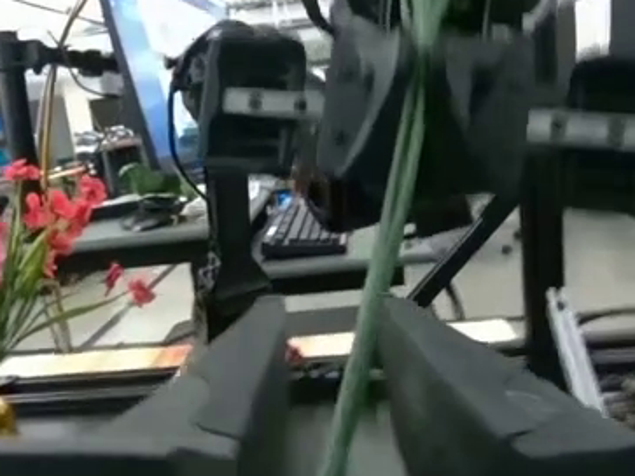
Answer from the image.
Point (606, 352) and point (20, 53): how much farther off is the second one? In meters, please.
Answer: 0.316
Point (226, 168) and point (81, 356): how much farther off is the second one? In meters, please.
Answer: 0.584
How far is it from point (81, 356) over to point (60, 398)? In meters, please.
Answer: 0.127
